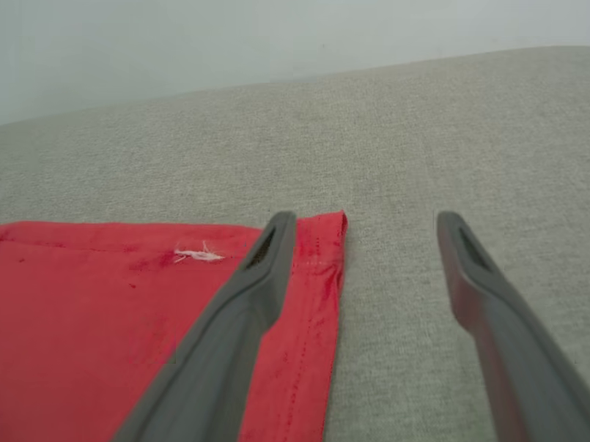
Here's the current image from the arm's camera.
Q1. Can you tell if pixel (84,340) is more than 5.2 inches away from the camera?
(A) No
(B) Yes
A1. (B) Yes

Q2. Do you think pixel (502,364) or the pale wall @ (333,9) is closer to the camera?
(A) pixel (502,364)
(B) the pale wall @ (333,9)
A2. (A) pixel (502,364)

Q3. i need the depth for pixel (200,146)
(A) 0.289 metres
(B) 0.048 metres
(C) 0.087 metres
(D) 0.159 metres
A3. (A) 0.289 metres

